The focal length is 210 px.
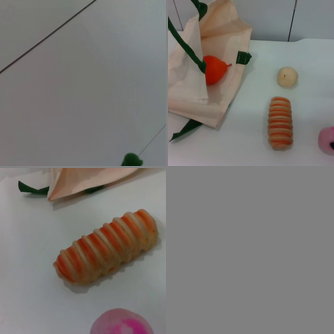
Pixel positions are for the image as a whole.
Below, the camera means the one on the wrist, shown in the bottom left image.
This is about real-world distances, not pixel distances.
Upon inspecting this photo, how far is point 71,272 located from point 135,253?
0.275ft

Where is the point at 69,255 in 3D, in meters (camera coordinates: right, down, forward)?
(-0.016, 0.006, 0.251)

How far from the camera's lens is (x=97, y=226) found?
33.1cm

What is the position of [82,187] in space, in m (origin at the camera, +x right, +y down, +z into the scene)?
(0.000, -0.118, 0.388)

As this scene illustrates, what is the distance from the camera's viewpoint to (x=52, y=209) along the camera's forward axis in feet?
1.316

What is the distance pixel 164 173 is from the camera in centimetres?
36.0

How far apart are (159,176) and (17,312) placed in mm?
310

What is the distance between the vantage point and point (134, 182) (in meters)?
0.371

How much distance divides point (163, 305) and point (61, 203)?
267 mm

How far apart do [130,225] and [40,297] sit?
0.494ft

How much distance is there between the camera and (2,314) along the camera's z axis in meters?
0.284

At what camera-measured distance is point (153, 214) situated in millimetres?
311

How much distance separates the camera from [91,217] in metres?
0.351

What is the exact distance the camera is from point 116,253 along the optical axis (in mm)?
252

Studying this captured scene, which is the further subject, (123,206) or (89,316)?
(123,206)

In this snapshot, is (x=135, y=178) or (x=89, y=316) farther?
(x=135, y=178)

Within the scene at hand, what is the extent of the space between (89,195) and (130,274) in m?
0.191

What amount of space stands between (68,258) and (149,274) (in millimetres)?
99

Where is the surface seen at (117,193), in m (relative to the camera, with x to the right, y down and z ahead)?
(0.060, -0.100, 0.368)

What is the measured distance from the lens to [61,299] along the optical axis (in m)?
0.268
